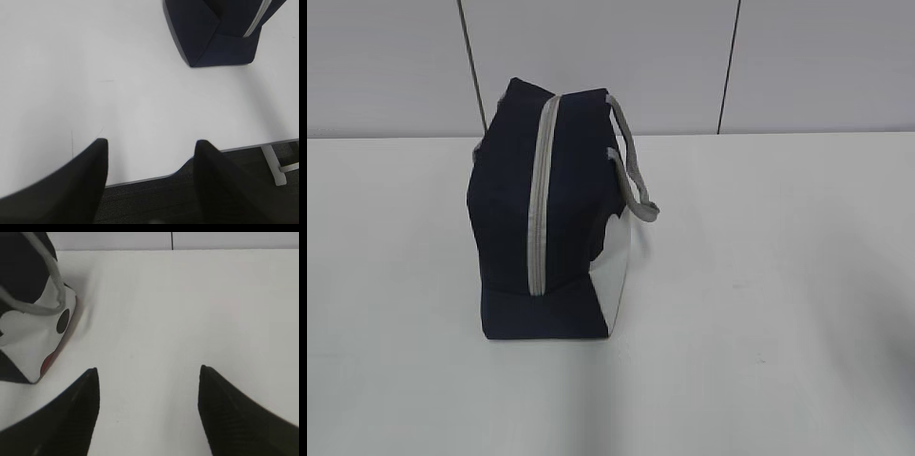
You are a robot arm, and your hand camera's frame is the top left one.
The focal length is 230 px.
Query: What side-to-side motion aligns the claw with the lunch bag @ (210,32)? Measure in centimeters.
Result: 9.7 centimeters right
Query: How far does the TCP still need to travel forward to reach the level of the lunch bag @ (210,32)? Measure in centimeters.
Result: 30.1 centimeters
